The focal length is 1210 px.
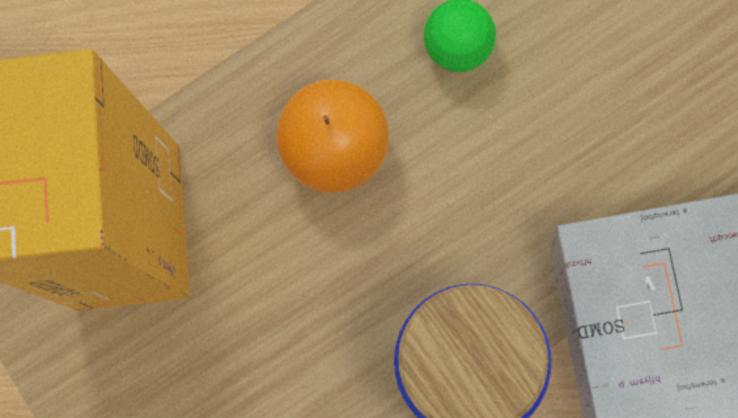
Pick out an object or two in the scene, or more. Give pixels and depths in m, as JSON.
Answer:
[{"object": "box", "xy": [64, 182], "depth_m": 0.541}, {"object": "ball", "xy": [459, 34], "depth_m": 0.689}, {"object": "jar", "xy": [473, 362], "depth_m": 0.581}]

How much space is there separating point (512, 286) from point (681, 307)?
10.5 centimetres

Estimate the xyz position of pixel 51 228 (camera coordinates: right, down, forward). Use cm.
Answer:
(-14.2, 0.9, 53.8)

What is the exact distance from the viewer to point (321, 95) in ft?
2.208

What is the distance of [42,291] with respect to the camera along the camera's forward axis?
0.634 m

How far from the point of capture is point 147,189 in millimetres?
632

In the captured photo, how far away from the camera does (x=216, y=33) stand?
744 millimetres

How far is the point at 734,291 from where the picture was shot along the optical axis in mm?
634

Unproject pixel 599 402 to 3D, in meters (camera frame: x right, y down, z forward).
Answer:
(0.120, 0.101, 0.627)

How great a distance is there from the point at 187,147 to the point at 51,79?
18.4cm

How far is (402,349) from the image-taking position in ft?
1.918

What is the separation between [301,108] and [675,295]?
0.226 meters

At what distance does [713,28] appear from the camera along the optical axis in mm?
723

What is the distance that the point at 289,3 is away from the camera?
74.5cm

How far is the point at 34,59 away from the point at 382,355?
0.870ft
